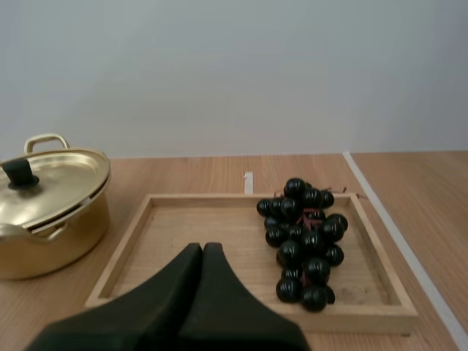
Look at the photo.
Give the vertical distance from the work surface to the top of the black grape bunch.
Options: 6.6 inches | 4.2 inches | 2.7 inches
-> 2.7 inches
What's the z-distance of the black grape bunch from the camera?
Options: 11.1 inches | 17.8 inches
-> 11.1 inches
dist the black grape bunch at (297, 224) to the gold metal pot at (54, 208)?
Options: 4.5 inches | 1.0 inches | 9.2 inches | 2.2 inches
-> 9.2 inches
